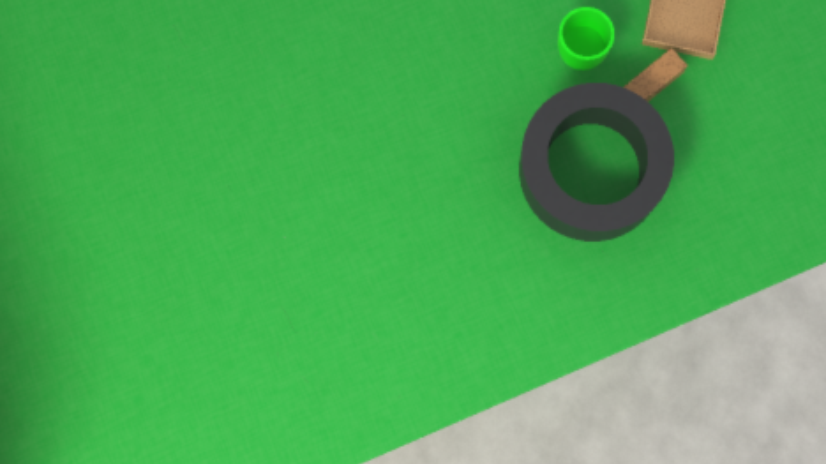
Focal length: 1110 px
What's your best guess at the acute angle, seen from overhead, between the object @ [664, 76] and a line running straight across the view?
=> 39°.
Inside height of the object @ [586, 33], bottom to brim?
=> 3.1 cm.
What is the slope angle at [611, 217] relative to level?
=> 1°.
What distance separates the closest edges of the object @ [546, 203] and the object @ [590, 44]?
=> 2.3 cm.
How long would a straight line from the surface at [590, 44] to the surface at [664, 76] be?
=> 6.7 cm.
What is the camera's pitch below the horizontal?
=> 80°.
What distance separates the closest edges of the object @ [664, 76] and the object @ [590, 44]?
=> 2.8 cm.
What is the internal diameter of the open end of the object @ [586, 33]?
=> 3.9 cm.
